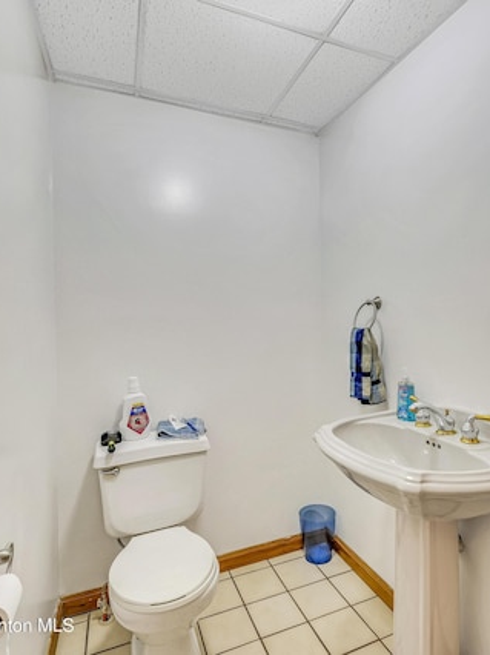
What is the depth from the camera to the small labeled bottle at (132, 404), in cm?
174.7
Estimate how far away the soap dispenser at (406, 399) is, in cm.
156.1
